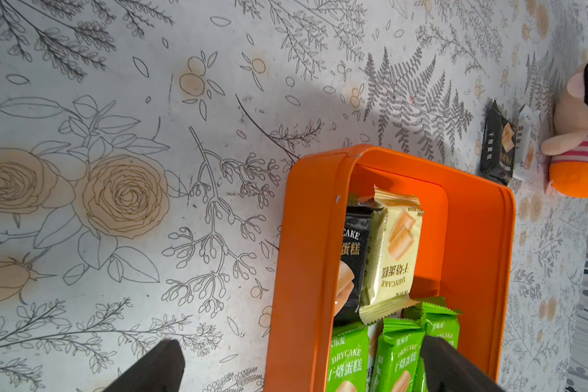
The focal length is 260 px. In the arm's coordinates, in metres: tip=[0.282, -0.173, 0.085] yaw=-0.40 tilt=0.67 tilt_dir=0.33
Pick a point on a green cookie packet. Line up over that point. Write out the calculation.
Green cookie packet: pixel (439, 318)
Going straight down, the gripper lands at: (233, 284)
Gap right in the image: about 0.168 m
Gap up in the image: about -0.048 m
Image right, in the arm's axes = (cos(yaw), sin(yaw)) = (cos(-0.40), sin(-0.40)) = (0.921, -0.389)
Image up, in the arm's axes = (-sin(yaw), cos(yaw)) = (0.389, 0.921)
Move = gap right * image right + gap up * image up = 0.168 * (0.921, -0.389) + (-0.048) * (0.389, 0.921) = (0.136, -0.110) m
Target = tip + move = (0.282, -0.173) + (0.136, -0.110) = (0.418, -0.283) m
Length of the move = sqrt(0.136^2 + (-0.110)^2) = 0.175 m
Lined up before the move (within 0.02 m)? 0.175 >= 0.02, so no
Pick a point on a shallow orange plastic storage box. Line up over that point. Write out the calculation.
Shallow orange plastic storage box: pixel (462, 269)
Going straight down, the gripper lands at: (233, 284)
Gap right in the image: about 0.219 m
Gap up in the image: about -0.018 m, ignoring height (the point only appears above the landing spot because of the viewpoint)
Image right, in the arm's axes = (cos(yaw), sin(yaw)) = (cos(-0.40), sin(-0.40)) = (0.921, -0.389)
Image up, in the arm's axes = (-sin(yaw), cos(yaw)) = (0.389, 0.921)
Move = gap right * image right + gap up * image up = 0.219 * (0.921, -0.389) + (-0.018) * (0.389, 0.921) = (0.195, -0.102) m
Target = tip + move = (0.282, -0.173) + (0.195, -0.102) = (0.477, -0.275) m
Length of the move = sqrt(0.195^2 + (-0.102)^2) = 0.220 m
Lined up before the move (within 0.02 m)? 0.220 >= 0.02, so no
